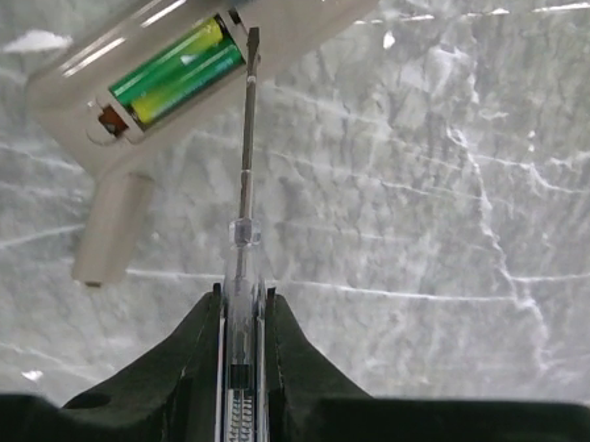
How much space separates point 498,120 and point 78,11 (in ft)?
0.699

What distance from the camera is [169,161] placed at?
0.728 feet

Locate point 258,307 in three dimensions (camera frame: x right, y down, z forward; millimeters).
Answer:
(-9, 22, 131)

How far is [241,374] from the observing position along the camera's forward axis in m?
0.119

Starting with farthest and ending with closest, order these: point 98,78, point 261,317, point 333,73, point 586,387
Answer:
point 586,387 → point 333,73 → point 98,78 → point 261,317

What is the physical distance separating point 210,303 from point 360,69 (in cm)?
14.2

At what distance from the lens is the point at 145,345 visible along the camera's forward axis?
0.285m

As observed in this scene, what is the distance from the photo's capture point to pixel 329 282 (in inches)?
12.30

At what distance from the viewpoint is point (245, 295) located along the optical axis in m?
0.133

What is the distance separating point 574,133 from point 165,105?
9.71 inches

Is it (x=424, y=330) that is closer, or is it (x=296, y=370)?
(x=296, y=370)

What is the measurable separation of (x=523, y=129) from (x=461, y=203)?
52mm

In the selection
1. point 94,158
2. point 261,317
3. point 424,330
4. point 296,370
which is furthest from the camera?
point 424,330

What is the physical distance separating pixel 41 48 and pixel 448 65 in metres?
0.176

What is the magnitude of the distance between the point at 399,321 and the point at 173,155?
217 mm

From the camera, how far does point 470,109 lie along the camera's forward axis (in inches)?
10.69

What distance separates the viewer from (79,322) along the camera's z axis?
256 mm

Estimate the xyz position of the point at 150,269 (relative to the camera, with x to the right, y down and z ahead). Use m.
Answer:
(-0.072, 0.024, 0.254)

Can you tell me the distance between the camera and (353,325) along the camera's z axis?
35.1 cm

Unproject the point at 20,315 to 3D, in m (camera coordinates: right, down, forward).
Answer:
(-0.132, 0.045, 0.239)

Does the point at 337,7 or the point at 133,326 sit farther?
the point at 133,326

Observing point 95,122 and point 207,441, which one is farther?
point 95,122

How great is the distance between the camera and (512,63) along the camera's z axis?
26.4 cm
